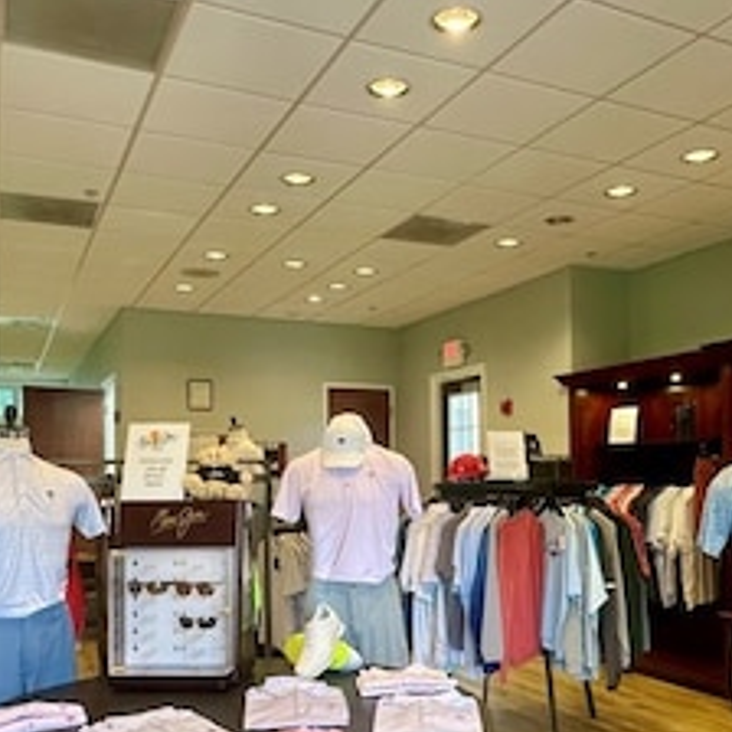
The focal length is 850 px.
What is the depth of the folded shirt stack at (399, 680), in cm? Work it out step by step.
Edges: (354, 684), (454, 679)
Actual size ≈ 27.3 cm
Apparent size = sqrt((454 - 354)^2 + (684 - 679)^2) = 100 px
Depth = focal length * actual size / apparent size = 850 * 27.3 / 100 = 232.1 cm
